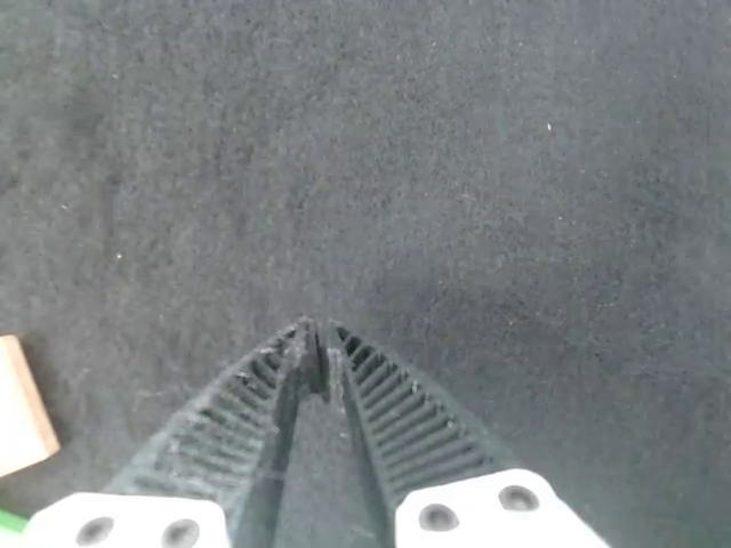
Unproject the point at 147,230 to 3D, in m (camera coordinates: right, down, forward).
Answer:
(-0.067, -0.011, 0.164)

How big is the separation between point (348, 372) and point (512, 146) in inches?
3.98

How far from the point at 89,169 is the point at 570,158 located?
15.5 centimetres

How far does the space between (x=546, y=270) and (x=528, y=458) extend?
6.1 centimetres

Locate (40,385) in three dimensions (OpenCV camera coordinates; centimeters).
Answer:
(-9.8, 3.7, 16.0)

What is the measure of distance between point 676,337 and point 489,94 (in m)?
0.10

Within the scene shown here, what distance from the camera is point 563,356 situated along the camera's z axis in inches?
6.65

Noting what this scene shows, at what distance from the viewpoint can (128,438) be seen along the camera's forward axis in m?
0.16

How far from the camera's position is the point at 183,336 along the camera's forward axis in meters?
0.16

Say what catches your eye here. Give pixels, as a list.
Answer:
- tan triangle (17, 404)

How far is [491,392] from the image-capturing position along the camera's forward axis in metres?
0.17

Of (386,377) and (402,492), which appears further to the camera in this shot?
(386,377)

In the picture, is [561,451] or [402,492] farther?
[561,451]

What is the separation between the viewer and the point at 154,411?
0.529 feet

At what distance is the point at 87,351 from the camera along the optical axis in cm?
16.1

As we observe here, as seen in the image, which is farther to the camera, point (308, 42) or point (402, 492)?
point (308, 42)

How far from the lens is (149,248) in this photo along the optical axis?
0.537 ft

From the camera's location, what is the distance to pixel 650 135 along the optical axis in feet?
0.57
